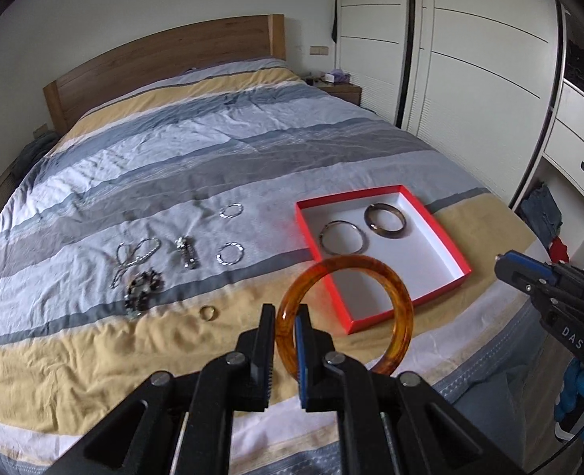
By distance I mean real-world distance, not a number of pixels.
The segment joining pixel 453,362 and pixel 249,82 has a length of 149.6 cm.
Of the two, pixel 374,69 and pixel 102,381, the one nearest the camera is pixel 102,381.
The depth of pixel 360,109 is 83.2 cm.
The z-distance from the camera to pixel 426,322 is 26.7 cm.
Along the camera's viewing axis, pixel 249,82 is 119.6 cm out.
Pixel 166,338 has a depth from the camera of 25.4 cm.
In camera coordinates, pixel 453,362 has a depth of 21.9 cm.
